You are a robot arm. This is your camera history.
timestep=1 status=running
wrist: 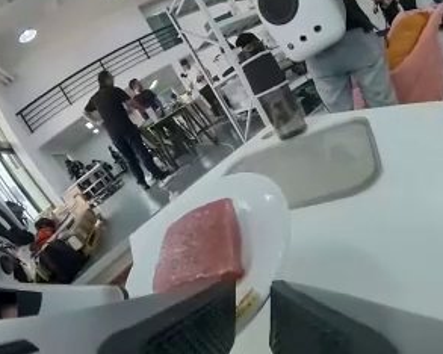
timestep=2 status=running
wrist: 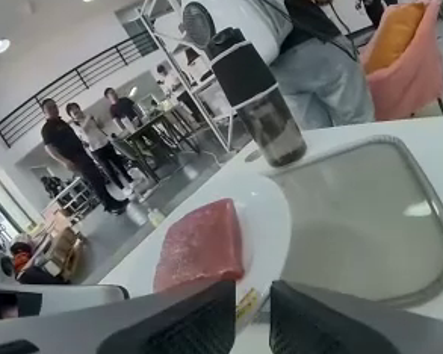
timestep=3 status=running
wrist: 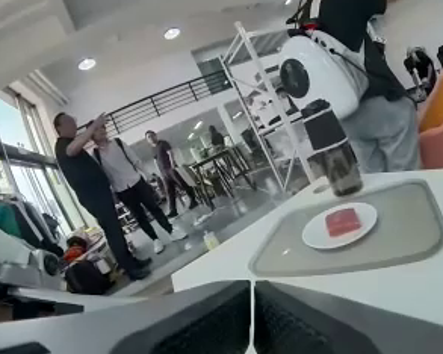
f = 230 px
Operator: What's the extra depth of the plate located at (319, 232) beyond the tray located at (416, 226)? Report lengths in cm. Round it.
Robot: Roughly 15 cm
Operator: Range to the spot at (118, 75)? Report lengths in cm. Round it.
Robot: Roughly 463 cm
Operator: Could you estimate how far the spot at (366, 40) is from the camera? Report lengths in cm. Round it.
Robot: Roughly 81 cm
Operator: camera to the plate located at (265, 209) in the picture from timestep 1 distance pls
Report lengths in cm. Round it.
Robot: Roughly 14 cm
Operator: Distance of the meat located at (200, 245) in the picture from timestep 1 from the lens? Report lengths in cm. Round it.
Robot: Roughly 14 cm
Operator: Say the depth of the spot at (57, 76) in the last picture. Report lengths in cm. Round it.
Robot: Roughly 455 cm
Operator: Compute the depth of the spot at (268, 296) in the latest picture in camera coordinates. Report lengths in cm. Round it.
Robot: Roughly 10 cm
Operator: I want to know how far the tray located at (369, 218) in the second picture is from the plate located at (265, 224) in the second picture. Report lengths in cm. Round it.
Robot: Roughly 15 cm
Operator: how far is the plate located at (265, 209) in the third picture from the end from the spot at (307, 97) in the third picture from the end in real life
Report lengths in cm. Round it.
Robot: Roughly 256 cm
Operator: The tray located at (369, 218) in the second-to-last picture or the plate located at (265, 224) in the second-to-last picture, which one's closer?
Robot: The plate
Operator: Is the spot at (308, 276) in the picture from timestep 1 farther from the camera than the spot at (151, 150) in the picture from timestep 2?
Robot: Nope
